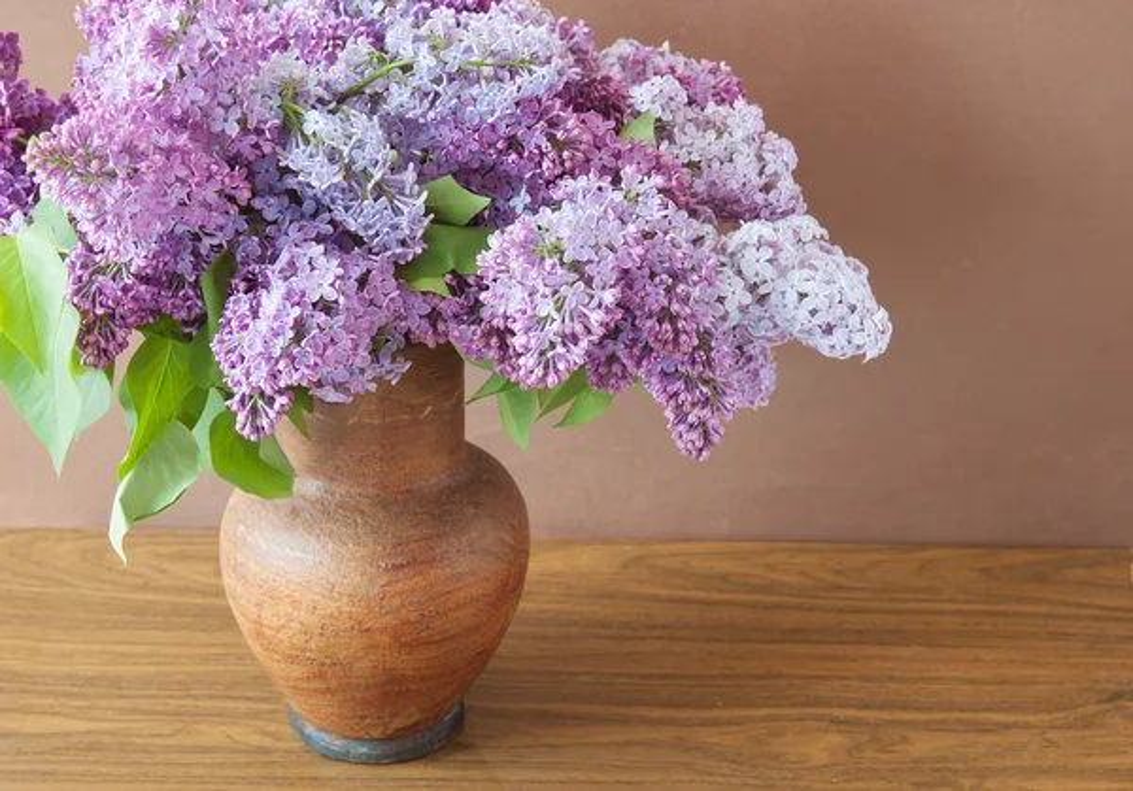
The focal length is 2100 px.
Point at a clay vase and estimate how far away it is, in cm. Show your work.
Location: (380, 567)
Edge pixels: (346, 759), (422, 348)
Apparent size = sqrt((422 - 346)^2 + (759 - 348)^2) = 418 px
Real size: about 23.3 cm
Distance = focal length * real size / apparent size = 2100 * 23.3 / 418 = 117.1 cm
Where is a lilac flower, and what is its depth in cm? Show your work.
Location: (552, 287)
Edge pixels: (516, 380), (597, 187)
Apparent size = sqrt((597 - 516)^2 + (380 - 187)^2) = 209 px
Real size: about 10.2 cm
Distance = focal length * real size / apparent size = 2100 * 10.2 / 209 = 102.5 cm
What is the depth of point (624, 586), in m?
1.460
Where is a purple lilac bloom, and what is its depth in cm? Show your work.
Location: (710, 133)
Edge pixels: (624, 42), (788, 216)
Apparent size = sqrt((788 - 624)^2 + (216 - 42)^2) = 239 px
Real size: about 13.7 cm
Distance = focal length * real size / apparent size = 2100 * 13.7 / 239 = 120.4 cm
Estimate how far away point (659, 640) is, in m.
1.378
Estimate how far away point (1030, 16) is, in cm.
143.1
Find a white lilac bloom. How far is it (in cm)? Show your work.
Location: (803, 291)
Edge pixels: (726, 240), (888, 344)
Apparent size = sqrt((888 - 726)^2 + (344 - 240)^2) = 193 px
Real size: about 10.0 cm
Distance = focal length * real size / apparent size = 2100 * 10.0 / 193 = 108.8 cm
